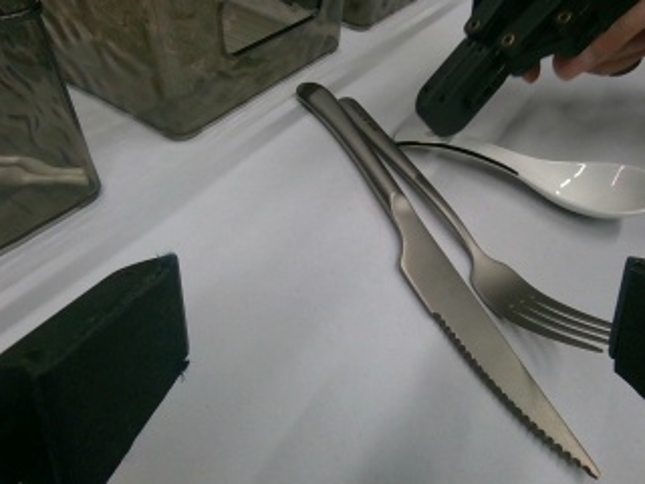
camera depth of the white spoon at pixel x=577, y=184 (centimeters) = 21
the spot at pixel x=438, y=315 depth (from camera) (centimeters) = 16
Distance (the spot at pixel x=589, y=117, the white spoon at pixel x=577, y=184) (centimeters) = 9
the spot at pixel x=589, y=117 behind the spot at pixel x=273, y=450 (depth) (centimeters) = 14
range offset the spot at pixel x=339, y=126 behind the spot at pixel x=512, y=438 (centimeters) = 10
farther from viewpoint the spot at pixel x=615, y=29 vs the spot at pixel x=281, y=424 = spot at pixel x=615, y=29
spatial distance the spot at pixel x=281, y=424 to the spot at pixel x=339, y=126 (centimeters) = 16
